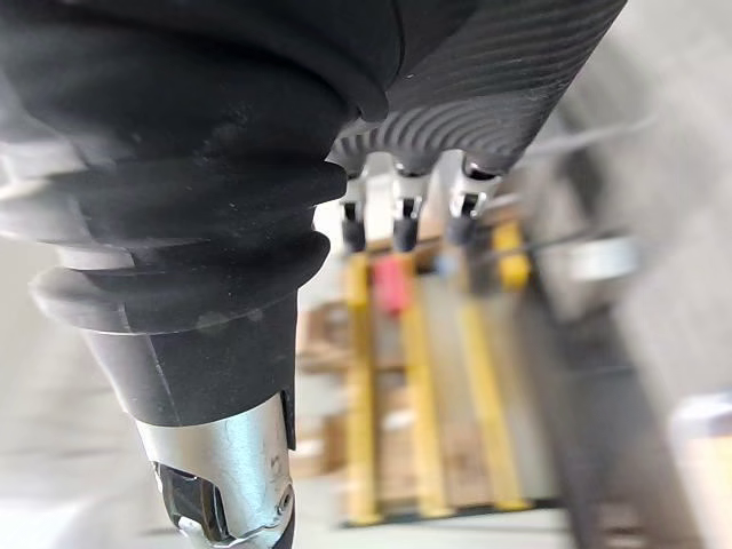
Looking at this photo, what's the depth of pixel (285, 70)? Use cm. 5.2
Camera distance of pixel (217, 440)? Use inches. 4.5
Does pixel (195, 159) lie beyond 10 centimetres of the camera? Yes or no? no
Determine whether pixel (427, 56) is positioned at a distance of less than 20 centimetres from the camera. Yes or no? yes
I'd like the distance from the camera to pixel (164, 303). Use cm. 6.4
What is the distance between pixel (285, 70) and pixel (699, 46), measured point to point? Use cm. 131.4
